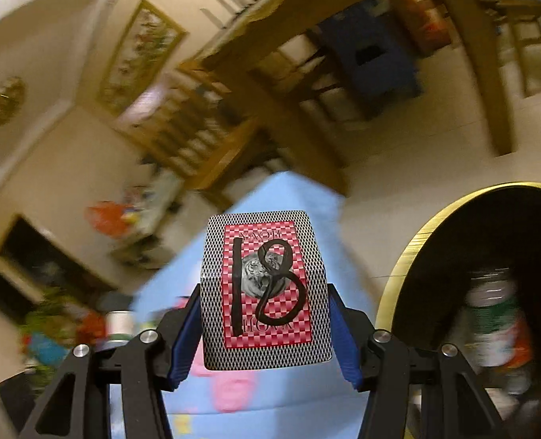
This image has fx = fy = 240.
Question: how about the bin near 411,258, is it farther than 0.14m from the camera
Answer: Yes.

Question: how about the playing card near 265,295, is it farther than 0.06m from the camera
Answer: Yes.

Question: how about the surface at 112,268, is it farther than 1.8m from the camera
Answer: Yes.

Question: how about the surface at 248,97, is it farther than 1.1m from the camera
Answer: No.

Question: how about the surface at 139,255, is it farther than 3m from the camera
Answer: No.

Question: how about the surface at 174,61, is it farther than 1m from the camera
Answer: Yes.

